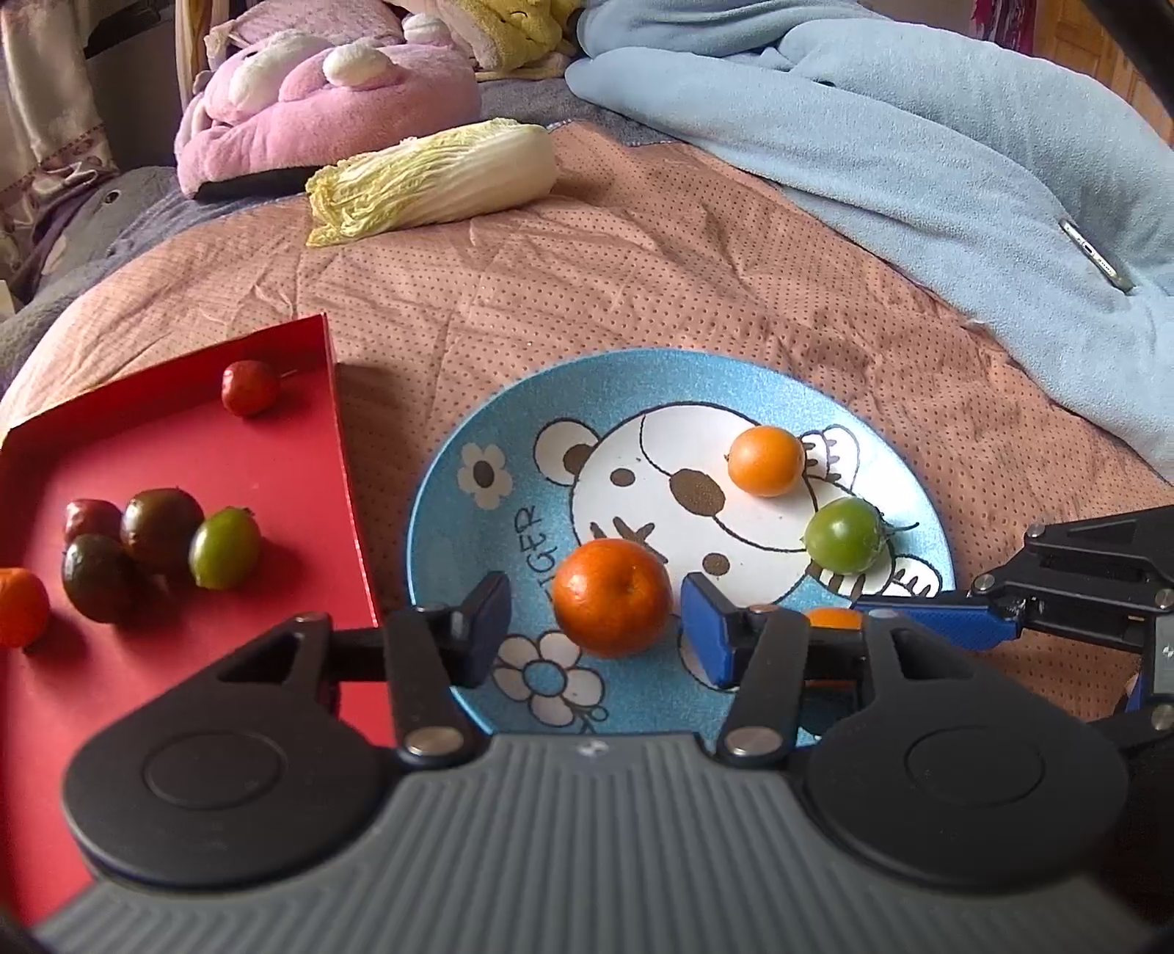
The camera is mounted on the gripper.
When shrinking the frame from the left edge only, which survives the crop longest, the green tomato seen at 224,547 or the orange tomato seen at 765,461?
The orange tomato
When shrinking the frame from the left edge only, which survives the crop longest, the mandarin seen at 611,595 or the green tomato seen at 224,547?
The mandarin
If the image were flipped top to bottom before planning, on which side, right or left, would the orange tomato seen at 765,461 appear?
Right
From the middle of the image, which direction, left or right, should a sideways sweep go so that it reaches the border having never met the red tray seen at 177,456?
Right
